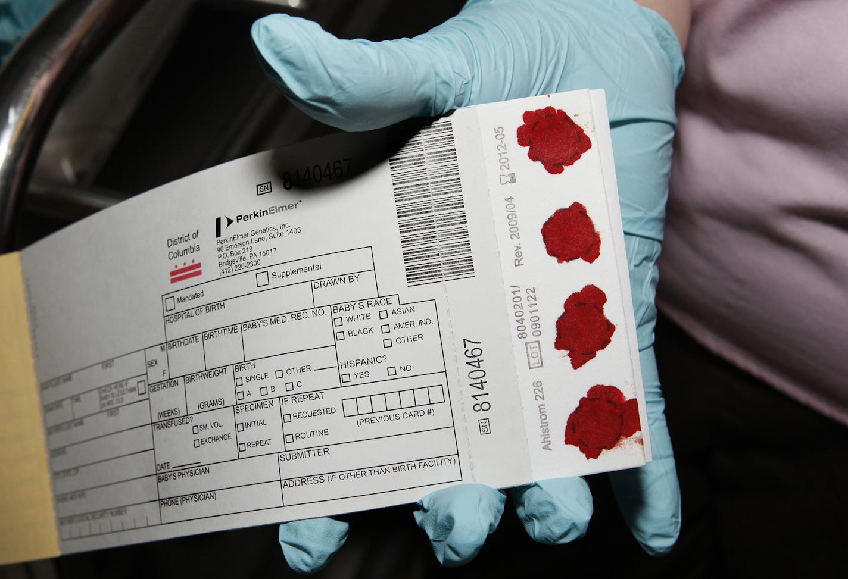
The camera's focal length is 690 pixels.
Q: Roughly how long would you say the perkinelmer logo at <253, 215> is?
A: 0.8in
Q: At what distance from the camera does the barcode on card at <431, 207> appear?
A: 6.2in
Q: How far should the jaws open to grab the barcode on card at <431, 207>?
A: 0.6in
Q: 1in wide hole, the dried blood sample at <583, 325> pass or not
A: Yes
